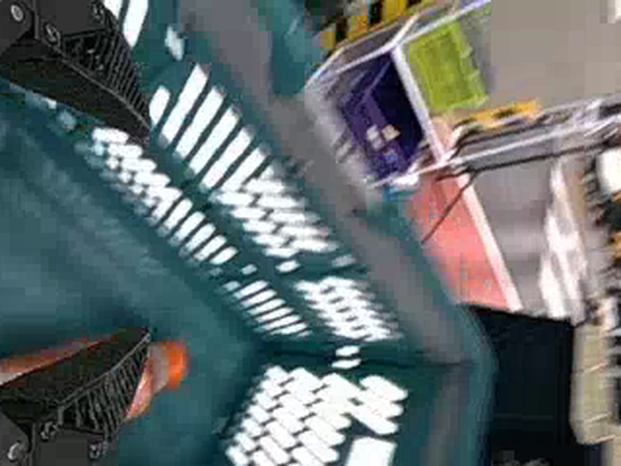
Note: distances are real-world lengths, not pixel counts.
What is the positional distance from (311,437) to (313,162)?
243 mm

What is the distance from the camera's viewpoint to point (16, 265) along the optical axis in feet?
1.010

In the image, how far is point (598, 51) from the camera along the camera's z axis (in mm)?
1556

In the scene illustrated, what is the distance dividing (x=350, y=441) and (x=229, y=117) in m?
0.259

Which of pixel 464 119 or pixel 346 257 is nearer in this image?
pixel 346 257

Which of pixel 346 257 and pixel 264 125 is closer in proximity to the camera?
pixel 264 125

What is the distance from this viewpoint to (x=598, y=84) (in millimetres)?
1627

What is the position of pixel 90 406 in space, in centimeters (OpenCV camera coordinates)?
(-7.0, 5.5, 13.3)

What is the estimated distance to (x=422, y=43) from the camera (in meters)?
1.519

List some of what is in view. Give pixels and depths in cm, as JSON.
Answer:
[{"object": "bottle", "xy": [165, 366], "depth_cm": 34.9}]

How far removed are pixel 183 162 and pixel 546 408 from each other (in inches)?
78.05

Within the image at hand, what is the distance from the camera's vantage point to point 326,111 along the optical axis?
0.706 ft

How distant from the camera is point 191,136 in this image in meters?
0.260

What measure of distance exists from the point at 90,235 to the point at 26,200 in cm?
5.3

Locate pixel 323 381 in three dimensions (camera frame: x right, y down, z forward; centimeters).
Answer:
(1.2, 13.9, 39.4)

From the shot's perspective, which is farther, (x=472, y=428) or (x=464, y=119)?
(x=464, y=119)

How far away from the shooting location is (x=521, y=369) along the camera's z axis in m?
1.826

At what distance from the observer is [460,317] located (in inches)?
11.58
